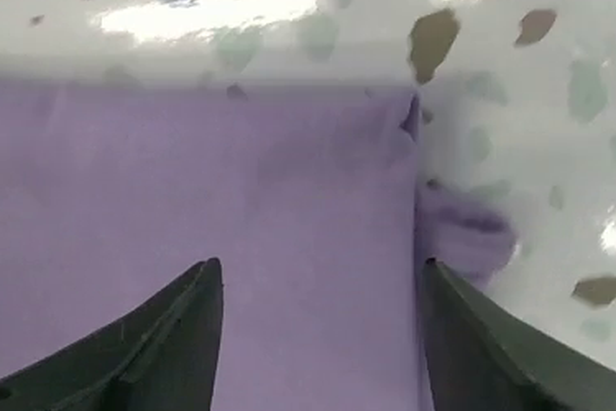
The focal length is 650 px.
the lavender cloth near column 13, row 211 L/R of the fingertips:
left
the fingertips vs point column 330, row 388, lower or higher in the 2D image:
higher
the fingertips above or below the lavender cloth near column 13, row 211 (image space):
below
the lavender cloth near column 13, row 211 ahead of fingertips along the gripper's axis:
0.086 metres
